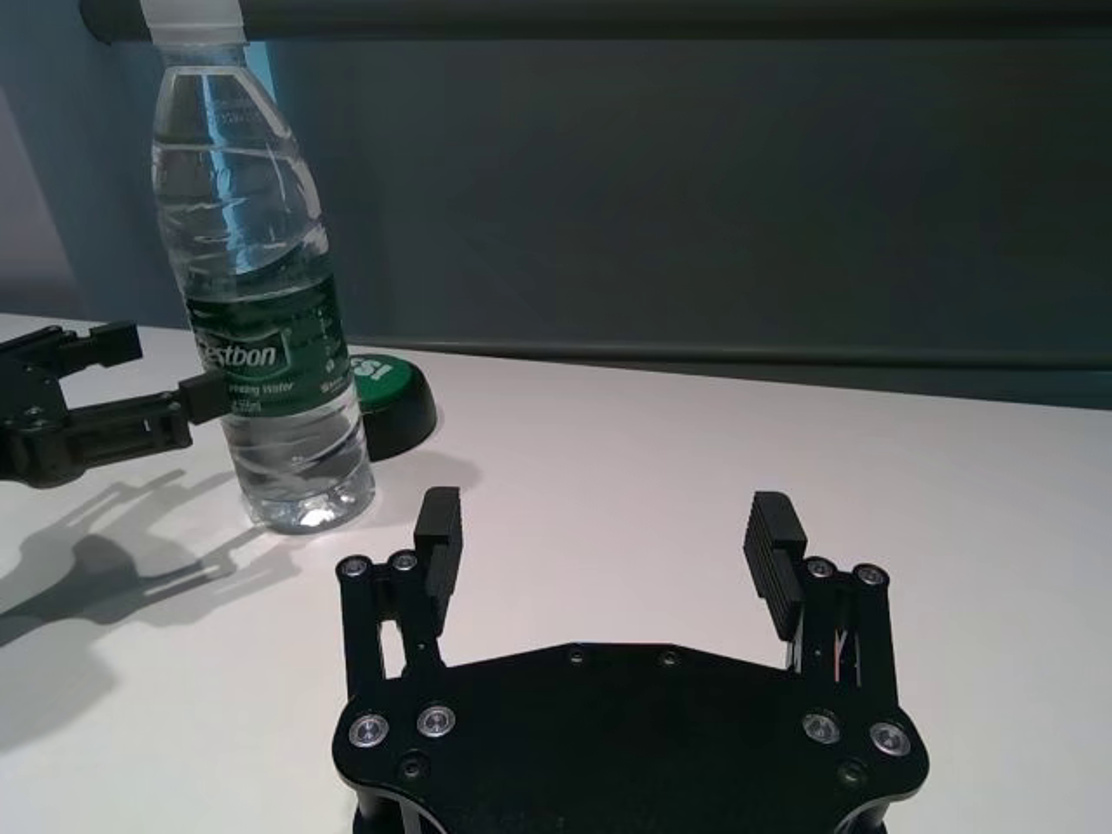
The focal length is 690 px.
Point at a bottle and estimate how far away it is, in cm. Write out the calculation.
Pixel: (245, 238)
Edges: (176, 279), (328, 241)
Size in the image = sqrt((328 - 176)^2 + (279 - 241)^2) = 157 px
True size ≈ 6.1 cm
Distance = focal length * true size / size in the image = 690 * 6.1 / 157 = 26.8 cm
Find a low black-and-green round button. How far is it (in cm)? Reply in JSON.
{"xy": [391, 386], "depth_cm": 39.0}
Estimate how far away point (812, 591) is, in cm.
13.8
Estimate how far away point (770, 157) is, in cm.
73.9
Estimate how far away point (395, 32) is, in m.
0.612
